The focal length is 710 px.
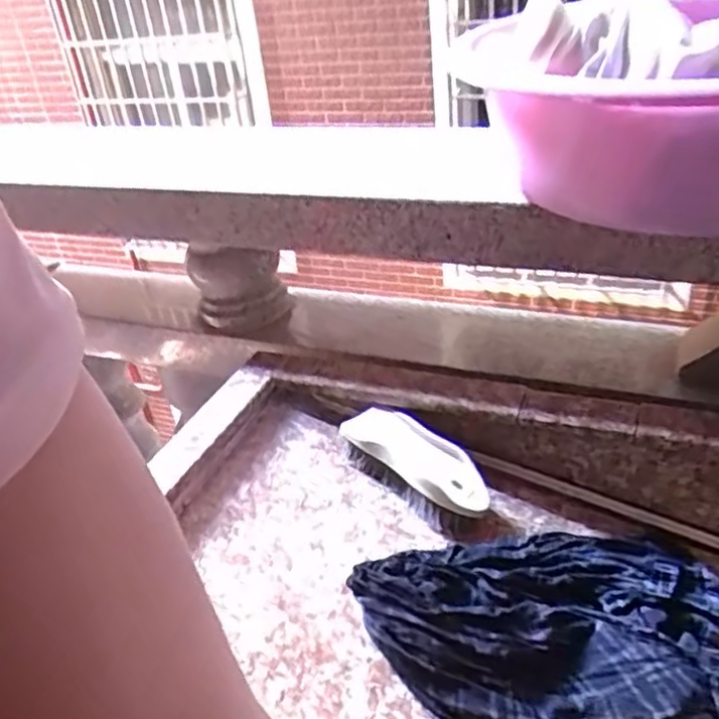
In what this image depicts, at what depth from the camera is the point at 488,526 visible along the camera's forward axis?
0.581m

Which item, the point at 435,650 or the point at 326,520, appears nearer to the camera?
the point at 435,650

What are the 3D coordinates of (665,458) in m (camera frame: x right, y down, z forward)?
(0.246, 0.080, 0.572)

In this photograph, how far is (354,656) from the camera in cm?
48.3

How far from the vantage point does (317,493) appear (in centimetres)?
59.3

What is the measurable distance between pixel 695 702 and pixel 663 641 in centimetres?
3.9

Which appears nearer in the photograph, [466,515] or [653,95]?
[653,95]

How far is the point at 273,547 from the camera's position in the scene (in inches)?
21.68

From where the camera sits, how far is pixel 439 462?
1.911 feet

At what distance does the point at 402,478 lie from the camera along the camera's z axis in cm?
58.4

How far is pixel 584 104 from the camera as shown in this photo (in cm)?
39.2

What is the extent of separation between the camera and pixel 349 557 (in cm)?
54.2

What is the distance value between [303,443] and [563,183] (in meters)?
0.314

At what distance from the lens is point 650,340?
684 mm

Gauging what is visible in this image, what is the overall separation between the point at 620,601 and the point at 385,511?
0.621ft

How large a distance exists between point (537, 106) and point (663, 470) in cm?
32.3

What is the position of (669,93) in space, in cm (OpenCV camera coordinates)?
(15.8, -13.6, 36.3)

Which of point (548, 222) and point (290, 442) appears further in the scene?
point (290, 442)

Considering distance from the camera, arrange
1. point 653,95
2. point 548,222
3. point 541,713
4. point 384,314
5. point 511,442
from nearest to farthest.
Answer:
point 653,95
point 541,713
point 548,222
point 511,442
point 384,314

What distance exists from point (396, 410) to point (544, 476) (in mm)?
143

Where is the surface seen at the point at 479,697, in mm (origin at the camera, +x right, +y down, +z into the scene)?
(73, 205, 431)

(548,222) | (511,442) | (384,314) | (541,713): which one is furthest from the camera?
(384,314)

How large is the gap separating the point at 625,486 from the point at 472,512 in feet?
0.480
